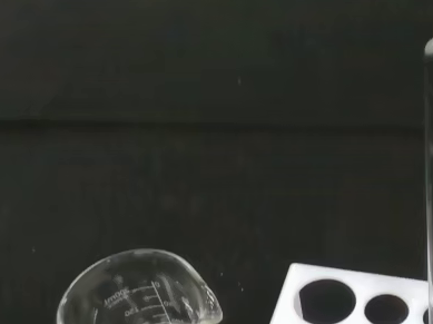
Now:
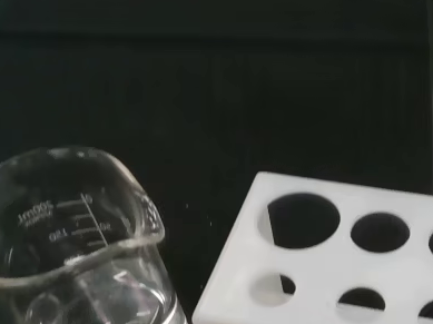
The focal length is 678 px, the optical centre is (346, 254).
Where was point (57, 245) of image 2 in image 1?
[129, 318]
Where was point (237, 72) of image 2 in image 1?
[256, 151]
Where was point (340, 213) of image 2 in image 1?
[355, 295]
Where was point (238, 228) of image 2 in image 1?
[279, 310]
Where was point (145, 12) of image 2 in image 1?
[173, 96]
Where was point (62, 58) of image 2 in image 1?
[106, 140]
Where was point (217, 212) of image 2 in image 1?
[247, 276]
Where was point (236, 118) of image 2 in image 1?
[258, 193]
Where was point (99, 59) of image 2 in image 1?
[138, 141]
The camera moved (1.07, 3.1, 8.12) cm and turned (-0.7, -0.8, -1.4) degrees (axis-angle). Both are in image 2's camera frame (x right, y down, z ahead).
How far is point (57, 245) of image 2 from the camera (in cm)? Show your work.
In image 1: (129, 318)
Lens distortion: small
With the camera's turn undone = (129, 318) rotated by (0.7, 0.8, 1.4) degrees = (138, 304)
Parallax in x = 138 - 57 = 81 px
Pixels from centre = 138 - 346 = -208 px
Depth = (focal length × move right - pixels from centre × move ahead) / parallax = (678 × 1.07 - (-208) × 8.12) / 81 = (725.46 - (-1688.96)) / 81 = 2414.42 / 81 = 29.8 cm
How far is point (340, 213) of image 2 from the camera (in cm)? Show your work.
In image 1: (355, 295)
Lens distortion: small
With the camera's turn undone = (355, 295) rotated by (0.7, 0.8, 1.4) degrees = (364, 287)
Parallax in y = 287 - 213 = 74 px
Pixels from centre = 287 - 254 = 33 px
Depth = (focal length × move down - pixels from centre × move ahead) / parallax = (678 × 3.1 - 33 × 8.12) / 74 = (2101.8 - 267.96) / 74 = 1833.84 / 74 = 24.8 cm
